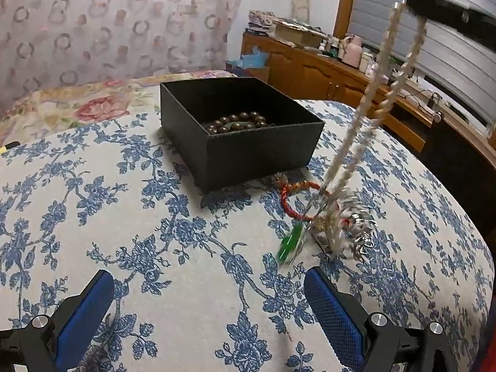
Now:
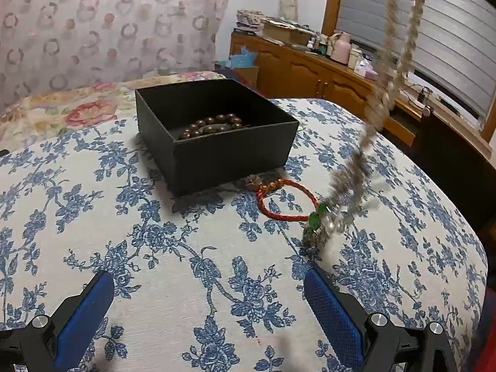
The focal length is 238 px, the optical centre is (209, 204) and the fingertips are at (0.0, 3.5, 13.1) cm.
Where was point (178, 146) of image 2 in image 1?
[211, 141]
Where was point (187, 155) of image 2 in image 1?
[217, 150]
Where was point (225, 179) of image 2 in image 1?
[252, 176]
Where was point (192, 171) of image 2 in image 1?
[221, 166]
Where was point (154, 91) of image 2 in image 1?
[178, 86]
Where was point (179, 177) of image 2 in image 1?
[209, 172]
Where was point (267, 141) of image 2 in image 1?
[294, 141]
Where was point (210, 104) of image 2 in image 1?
[232, 102]
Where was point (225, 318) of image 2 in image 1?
[257, 315]
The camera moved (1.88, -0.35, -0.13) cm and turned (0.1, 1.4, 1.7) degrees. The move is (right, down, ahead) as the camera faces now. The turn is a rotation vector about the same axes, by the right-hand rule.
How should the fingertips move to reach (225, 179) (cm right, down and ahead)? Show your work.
In image 1: (252, 176)
Lens distortion: small
Without the rotation = (252, 176) rotated by (-0.1, -1.4, -1.7) degrees = (245, 175)
Disparity in x = 245 - 225 = 20 px
Pixels from centre = 245 - 209 = 36 px
Depth = (focal length × move right - pixels from centre × move ahead) / disparity = (238 × 1.88 - 36 × (-0.13)) / 20 = (447.44 - (-4.68)) / 20 = 452.12 / 20 = 22.6 cm
Right of the camera = (x - centre x) × depth / focal length = (225 - 209) × 22.6 / 238 = 1.5 cm
Down from the camera = (y - centre y) × depth / focal length = (179 - 204) × 22.6 / 238 = -2.4 cm
From the fingertips = (right, down, depth) - fingertips = (1.5, -2.4, 22.6) - (0.0, 3.5, 13.1) = (1.5, -5.9, 9.5) cm
Would closing now pinch that exact spot? no
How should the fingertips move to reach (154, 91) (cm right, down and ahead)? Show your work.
In image 1: (178, 86)
Lens distortion: too large to triangulate
Depth ≈ 24.3 cm
Right of the camera ≈ -6.2 cm
Down from the camera ≈ -12.7 cm
From the fingertips = (right, down, depth) - fingertips = (-6.2, -12.7, 24.3) - (0.0, 3.5, 13.1) = (-6.2, -16.2, 11.2) cm
Would closing now pinch that exact spot? no
